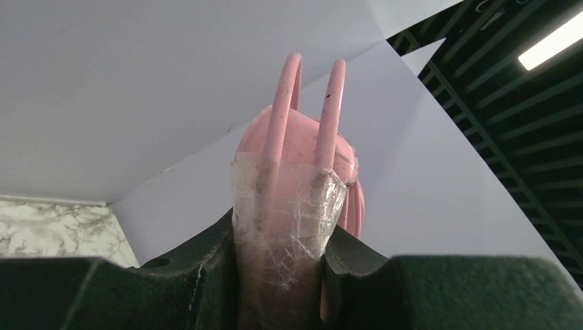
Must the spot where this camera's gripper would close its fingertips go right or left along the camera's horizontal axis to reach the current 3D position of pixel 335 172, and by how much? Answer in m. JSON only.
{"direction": "right", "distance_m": 0.021}

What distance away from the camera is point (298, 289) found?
86 millimetres

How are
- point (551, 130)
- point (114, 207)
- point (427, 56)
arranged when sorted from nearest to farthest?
point (114, 207)
point (427, 56)
point (551, 130)

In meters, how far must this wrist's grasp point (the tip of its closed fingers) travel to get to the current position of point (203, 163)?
0.758

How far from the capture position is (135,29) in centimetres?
40.2

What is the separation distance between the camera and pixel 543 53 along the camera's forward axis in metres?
1.619

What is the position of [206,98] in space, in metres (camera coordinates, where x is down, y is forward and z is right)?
(-0.153, 0.651, -0.193)

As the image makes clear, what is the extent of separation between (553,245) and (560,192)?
1.672ft

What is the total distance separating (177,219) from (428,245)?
2.254 feet

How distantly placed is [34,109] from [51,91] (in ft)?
0.136

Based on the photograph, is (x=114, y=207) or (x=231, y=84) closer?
(x=231, y=84)

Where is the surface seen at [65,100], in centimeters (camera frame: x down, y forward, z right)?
(-10.2, 44.1, -34.3)

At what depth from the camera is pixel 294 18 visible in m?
0.571

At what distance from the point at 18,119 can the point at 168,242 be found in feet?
1.627

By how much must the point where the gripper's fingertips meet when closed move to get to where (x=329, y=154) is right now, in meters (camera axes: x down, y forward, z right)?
(-0.023, -0.055, 0.018)

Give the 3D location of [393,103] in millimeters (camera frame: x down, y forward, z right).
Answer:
(-183, 837, 280)

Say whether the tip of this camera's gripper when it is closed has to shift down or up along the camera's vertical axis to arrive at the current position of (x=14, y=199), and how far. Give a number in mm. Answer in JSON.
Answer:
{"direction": "down", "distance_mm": 40}

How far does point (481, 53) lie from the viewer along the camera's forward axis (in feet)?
6.620

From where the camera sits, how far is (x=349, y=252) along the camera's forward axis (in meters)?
0.082

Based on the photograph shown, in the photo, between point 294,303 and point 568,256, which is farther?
point 568,256

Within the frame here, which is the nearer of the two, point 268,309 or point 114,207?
point 268,309

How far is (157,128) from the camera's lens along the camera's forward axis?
64.6 cm

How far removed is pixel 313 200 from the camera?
0.088 meters

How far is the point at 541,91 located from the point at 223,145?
1.996m

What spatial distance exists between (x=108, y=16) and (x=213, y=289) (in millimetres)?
416

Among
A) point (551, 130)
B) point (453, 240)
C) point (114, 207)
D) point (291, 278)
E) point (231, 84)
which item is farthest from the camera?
point (551, 130)

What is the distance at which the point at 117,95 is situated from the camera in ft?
1.618
